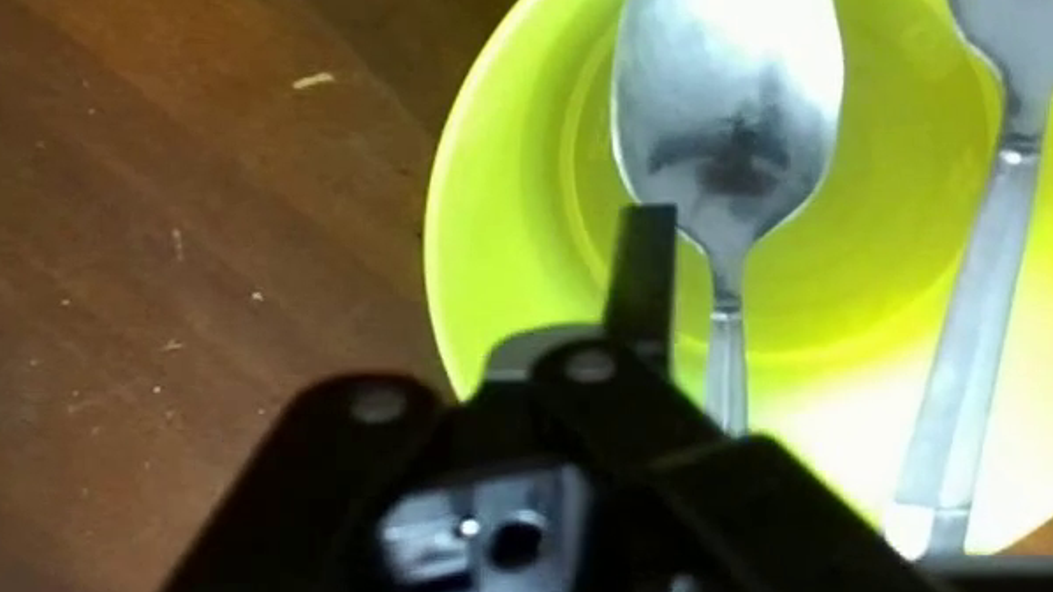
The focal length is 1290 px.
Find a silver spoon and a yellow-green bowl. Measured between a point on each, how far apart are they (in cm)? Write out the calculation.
Silver spoon: pixel (729, 44), depth ≈ 18.2 cm
Yellow-green bowl: pixel (854, 265), depth ≈ 24.3 cm
Difference across the image ≈ 4.5 cm
Depth difference = 24.3 - 18.2 = 6.1 cm
Straight-line distance = √(difference across the image² + depth difference²) = √(4.5² + 6.1²) = 7.6 cm
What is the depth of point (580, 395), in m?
0.116
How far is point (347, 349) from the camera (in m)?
0.242
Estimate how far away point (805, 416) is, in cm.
24.0
